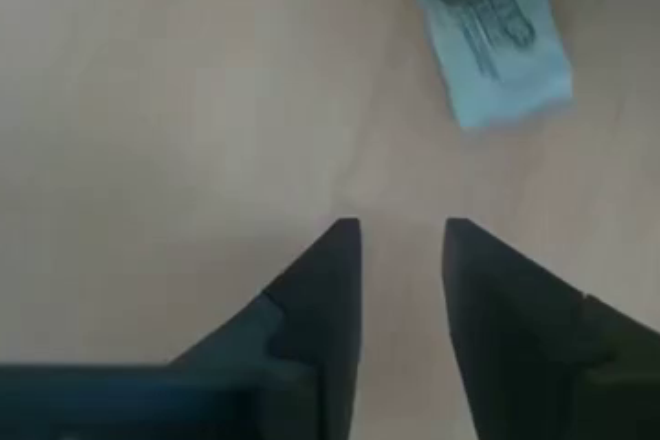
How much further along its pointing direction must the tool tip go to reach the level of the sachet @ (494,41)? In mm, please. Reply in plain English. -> The forward distance from the fingertips along the approach axis to the sachet @ (494,41) is 60mm.
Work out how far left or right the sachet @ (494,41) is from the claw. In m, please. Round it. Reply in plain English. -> The arm's lateral step to align the jaws with the sachet @ (494,41) is 0.03m right.
